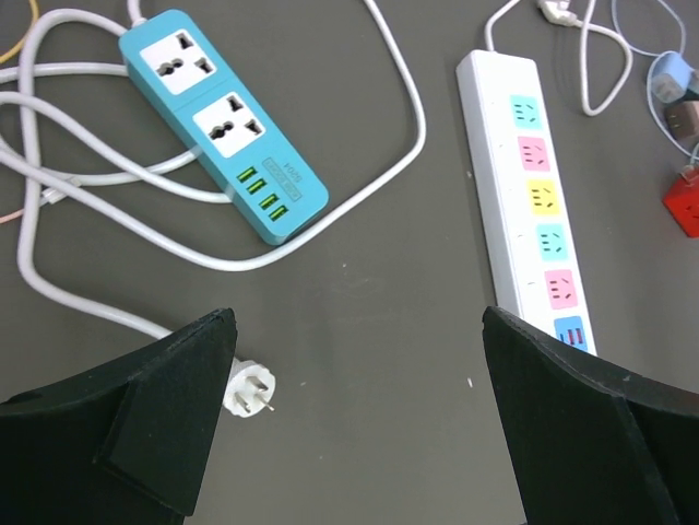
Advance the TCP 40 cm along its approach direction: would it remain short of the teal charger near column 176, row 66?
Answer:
No.
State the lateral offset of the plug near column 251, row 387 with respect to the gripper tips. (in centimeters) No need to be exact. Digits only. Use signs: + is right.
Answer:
-6
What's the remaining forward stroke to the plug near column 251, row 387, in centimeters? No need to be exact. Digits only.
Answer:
3
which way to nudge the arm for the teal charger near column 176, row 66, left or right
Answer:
left
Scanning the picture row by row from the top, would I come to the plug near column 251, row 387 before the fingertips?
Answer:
No.
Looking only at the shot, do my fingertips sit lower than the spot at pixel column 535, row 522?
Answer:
No.
